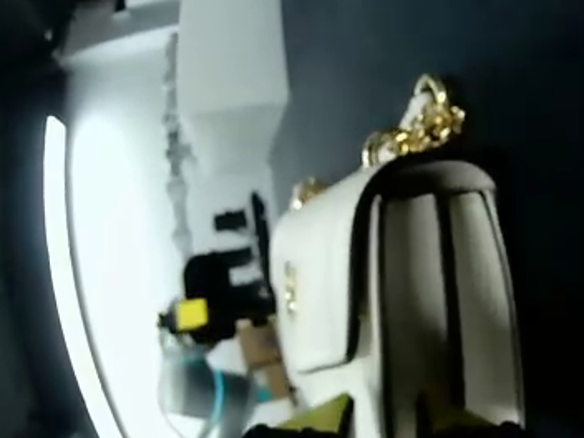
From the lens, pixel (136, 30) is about 2.8m away.
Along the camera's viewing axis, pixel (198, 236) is 2.1m out.
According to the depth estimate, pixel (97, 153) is 2.6m from the camera.
